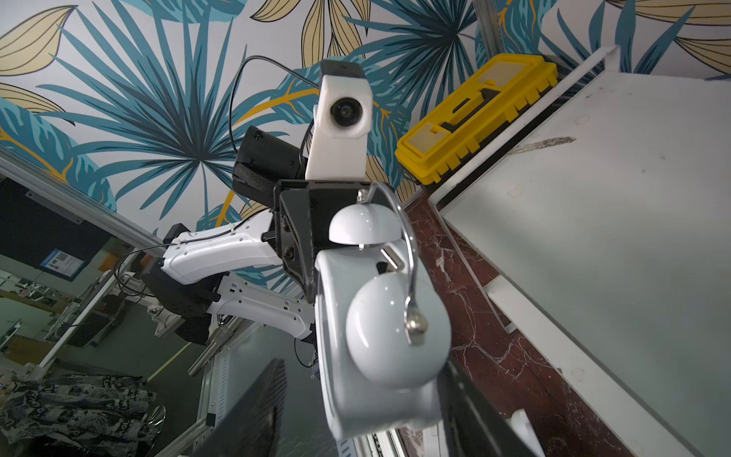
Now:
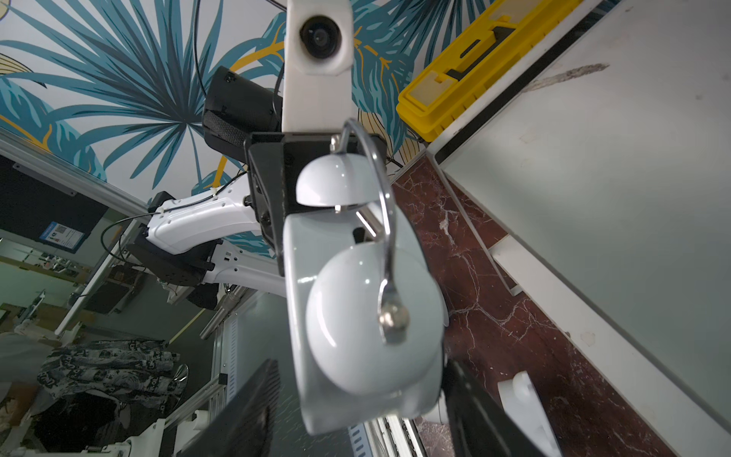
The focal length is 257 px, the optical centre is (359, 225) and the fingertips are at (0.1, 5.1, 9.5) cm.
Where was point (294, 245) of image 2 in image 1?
[331, 275]
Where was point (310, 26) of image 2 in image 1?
[338, 104]
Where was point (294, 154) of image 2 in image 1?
[317, 199]
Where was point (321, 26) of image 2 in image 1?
[347, 104]
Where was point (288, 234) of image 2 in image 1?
[325, 266]
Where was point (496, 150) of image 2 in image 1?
[488, 200]
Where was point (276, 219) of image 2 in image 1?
[306, 254]
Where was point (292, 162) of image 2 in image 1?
[315, 205]
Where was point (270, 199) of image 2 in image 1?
[300, 237]
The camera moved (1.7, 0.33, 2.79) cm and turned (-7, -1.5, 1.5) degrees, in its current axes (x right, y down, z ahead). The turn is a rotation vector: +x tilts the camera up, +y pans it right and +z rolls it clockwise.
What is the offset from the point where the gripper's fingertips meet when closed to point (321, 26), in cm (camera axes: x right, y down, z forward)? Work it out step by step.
In image 1: (347, 104)
Lens distortion: small
Corrected for the turn = (347, 104) rotated by (7, 1.5, -1.5) degrees = (349, 64)
Parallax in y = 64 - 26 = 38 px
Pixels from centre = 64 - 225 = -161 px
Depth = (focal length · move down - pixels from centre · move ahead) / parallax = (257 · 0.33 - (-161) · 2.79) / 38 = (84.81 - (-449.19)) / 38 = 534 / 38 = 14.1 cm
Right of the camera ≈ -2.1 cm
Down from the camera ≈ -10.2 cm
Offset = (right, down, depth) - fingertips = (-2.1, -10.2, 14.1) - (0.1, 5.1, 9.5) = (-2.2, -15.3, 4.6) cm
If I closed now, would that point be between the fingertips? no
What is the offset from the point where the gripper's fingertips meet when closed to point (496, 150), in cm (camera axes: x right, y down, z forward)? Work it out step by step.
In image 1: (488, 200)
Lens distortion: small, but non-square pixels can throw off triangulation
Estimated depth ≈ 20.2 cm
Right of the camera ≈ 10.8 cm
Down from the camera ≈ -5.5 cm
Offset = (right, down, depth) - fingertips = (10.8, -5.5, 20.2) - (0.1, 5.1, 9.5) = (10.7, -10.6, 10.7) cm
If I closed now, would that point be between the fingertips? no
